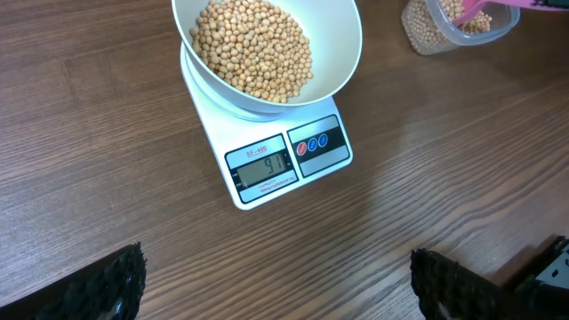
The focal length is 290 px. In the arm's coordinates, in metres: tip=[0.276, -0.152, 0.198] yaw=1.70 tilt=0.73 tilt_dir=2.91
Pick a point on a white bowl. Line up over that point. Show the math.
White bowl: at (326, 18)
Where the gripper would land: (221, 236)
Error right in the image ≈ 0.088 m
Error up in the image ≈ 0.220 m
Image right, in the arm's axes = (cos(yaw), sin(yaw)) = (cos(1.70), sin(1.70)) = (-0.129, 0.992)
Image up, in the arm's axes = (-sin(yaw), cos(yaw)) = (-0.992, -0.129)
Move = error right × image right + error up × image up = 0.088 × (-0.129, 0.992) + 0.220 × (-0.992, -0.129) = (-0.230, 0.059) m
New position = tip + move = (0.276, -0.152) + (-0.230, 0.059) = (0.046, -0.093) m
Length of the move = √((-0.230)² + 0.059²) = 0.237 m
Already lined up (within 0.02 m)? 0.237 ≥ 0.02, so no
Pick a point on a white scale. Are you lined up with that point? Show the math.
White scale: at (277, 150)
Where the gripper would land: (221, 236)
Error right in the image ≈ 0.053 m
Error up in the image ≈ 0.089 m
Image right, in the arm's axes = (cos(yaw), sin(yaw)) = (cos(1.70), sin(1.70)) = (-0.129, 0.992)
Image up, in the arm's axes = (-sin(yaw), cos(yaw)) = (-0.992, -0.129)
Move = error right × image right + error up × image up = 0.053 × (-0.129, 0.992) + 0.089 × (-0.992, -0.129) = (-0.095, 0.041) m
New position = tip + move = (0.276, -0.152) + (-0.095, 0.041) = (0.181, -0.111) m
Length of the move = √((-0.095)² + 0.041²) = 0.103 m
Lined up (within 0.02 m)? 0.103 ≥ 0.02, so no
